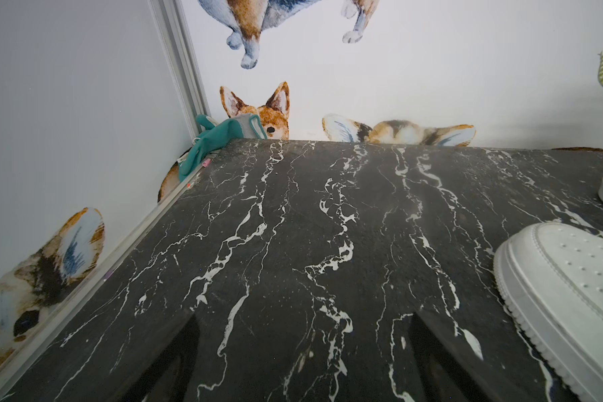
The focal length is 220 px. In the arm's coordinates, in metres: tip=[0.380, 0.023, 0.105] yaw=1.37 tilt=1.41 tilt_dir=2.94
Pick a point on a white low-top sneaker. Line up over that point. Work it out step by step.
White low-top sneaker: at (563, 272)
Spot straight below the gripper: (307, 399)
Gap right in the picture ≈ 0.200 m
Gap up in the picture ≈ 0.059 m
Picture right, in the arm's axes = (cos(yaw), sin(yaw)) = (cos(1.37), sin(1.37)) = (0.199, 0.980)
Picture up, in the arm's axes = (-sin(yaw), cos(yaw)) = (-0.980, 0.199)
Move = gap right · picture right + gap up · picture up = 0.200 · (0.199, 0.980) + 0.059 · (-0.980, 0.199) = (-0.018, 0.208) m
New position = tip + move = (0.380, 0.023) + (-0.018, 0.208) = (0.362, 0.231) m
Length of the move = √((-0.018)² + 0.208²) = 0.209 m
Already lined up (within 0.02 m)? 0.209 ≥ 0.02, so no
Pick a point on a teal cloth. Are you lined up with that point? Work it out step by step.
Teal cloth: at (215, 137)
Spot straight below the gripper: (307, 399)
Gap right in the picture ≈ -0.173 m
Gap up in the picture ≈ 0.367 m
Picture right, in the arm's axes = (cos(yaw), sin(yaw)) = (cos(1.37), sin(1.37)) = (0.199, 0.980)
Picture up, in the arm's axes = (-sin(yaw), cos(yaw)) = (-0.980, 0.199)
Move = gap right · picture right + gap up · picture up = -0.173 · (0.199, 0.980) + 0.367 · (-0.980, 0.199) = (-0.394, -0.097) m
New position = tip + move = (0.380, 0.023) + (-0.394, -0.097) = (-0.014, -0.074) m
Length of the move = √((-0.394)² + (-0.097)²) = 0.406 m
Lined up (within 0.02 m)? 0.406 ≥ 0.02, so no
